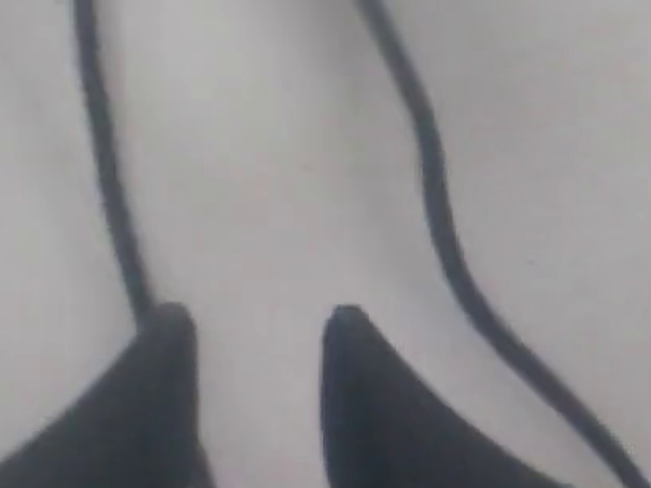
The 3D distance between the spot at (x=338, y=57) and the spot at (x=317, y=173) comes to 1.3 inches.
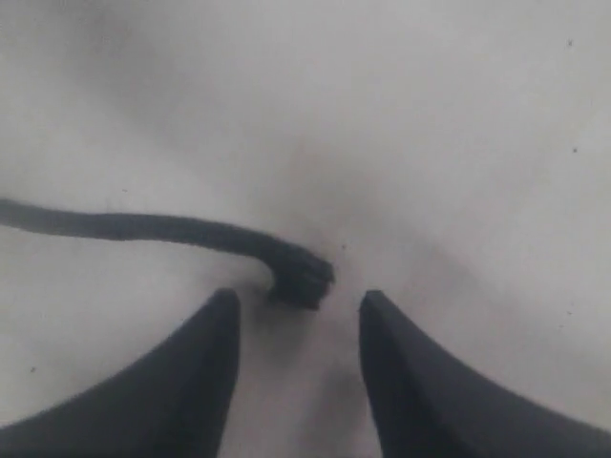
The 3D distance between the spot at (x=282, y=434) and the spot at (x=272, y=226) comes to 2.2 inches.
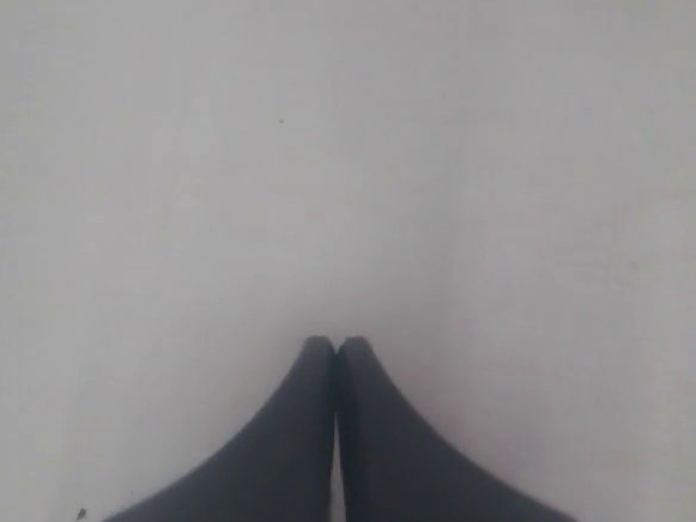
The 3D distance between the spot at (x=315, y=196) and the spot at (x=631, y=41) comes to 4.7 inches.
